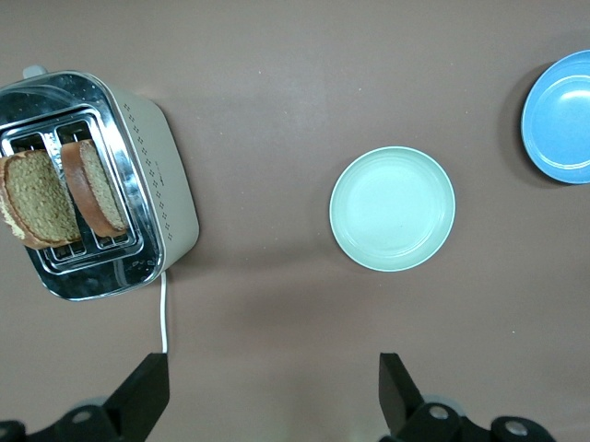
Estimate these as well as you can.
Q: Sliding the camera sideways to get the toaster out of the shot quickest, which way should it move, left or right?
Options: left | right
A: right
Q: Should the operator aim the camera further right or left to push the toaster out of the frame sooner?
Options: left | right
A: right
